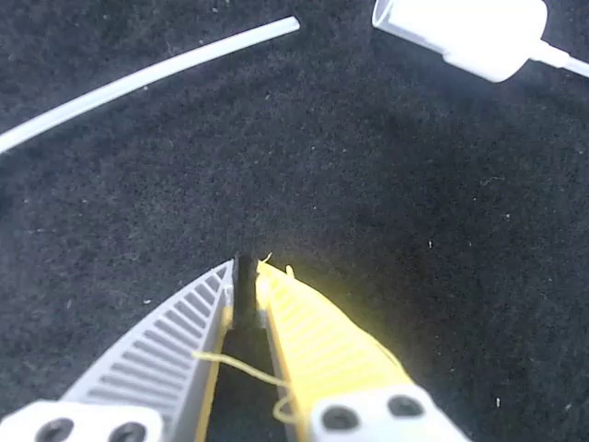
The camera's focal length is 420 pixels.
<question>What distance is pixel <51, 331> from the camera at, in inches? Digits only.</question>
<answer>4.5</answer>
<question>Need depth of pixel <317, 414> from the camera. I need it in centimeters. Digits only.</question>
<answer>6.8</answer>
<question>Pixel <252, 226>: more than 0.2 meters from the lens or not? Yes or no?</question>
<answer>no</answer>
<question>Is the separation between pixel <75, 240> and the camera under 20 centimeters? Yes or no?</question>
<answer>yes</answer>
